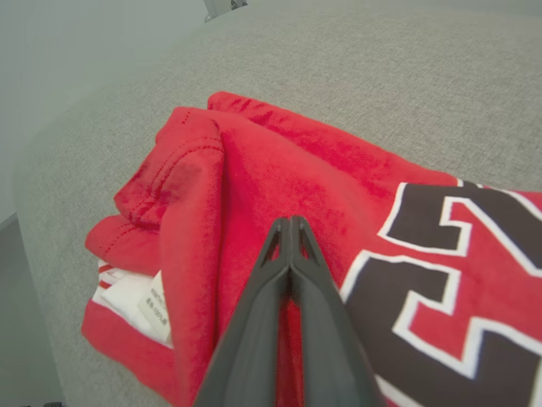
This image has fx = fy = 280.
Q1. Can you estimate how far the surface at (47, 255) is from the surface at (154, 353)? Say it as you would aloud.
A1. Seventeen centimetres

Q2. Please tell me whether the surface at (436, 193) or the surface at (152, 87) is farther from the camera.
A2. The surface at (152, 87)

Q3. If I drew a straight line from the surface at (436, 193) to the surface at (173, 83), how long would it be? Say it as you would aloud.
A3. Thirty centimetres

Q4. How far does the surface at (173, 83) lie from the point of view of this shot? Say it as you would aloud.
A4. Thirty-one centimetres

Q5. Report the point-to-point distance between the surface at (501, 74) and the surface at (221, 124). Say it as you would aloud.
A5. Nineteen centimetres

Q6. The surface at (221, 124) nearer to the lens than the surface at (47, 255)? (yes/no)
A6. Yes

